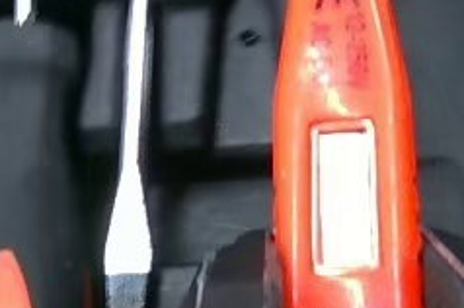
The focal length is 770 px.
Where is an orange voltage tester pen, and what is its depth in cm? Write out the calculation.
Location: (348, 182)
Opposite edges: (276, 206), (418, 201)
Size in pixels = sqrt((418 - 276)**2 + (206 - 201)**2) = 142 px
True size ~ 1.8 cm
Depth = focal length * true size / size in pixels = 770 * 1.8 / 142 = 9.8 cm
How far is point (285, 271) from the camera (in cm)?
9.0
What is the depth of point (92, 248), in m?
0.134
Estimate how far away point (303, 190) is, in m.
0.094
